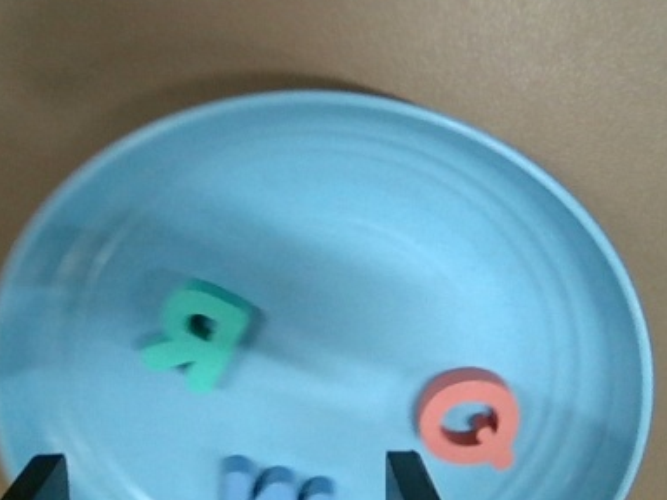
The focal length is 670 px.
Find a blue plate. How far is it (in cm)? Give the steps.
Location: (400, 250)
Endpoints: (3, 462), (620, 261)
Size in the image = √((620 − 3)² + (462 − 261)²) = 649 px
Real size ≈ 19.2 cm
Depth = focal length × real size ÷ size in the image = 670 × 19.2 ÷ 649 = 19.8 cm
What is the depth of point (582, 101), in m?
0.19
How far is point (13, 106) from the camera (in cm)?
19.9
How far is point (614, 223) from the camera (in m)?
0.20
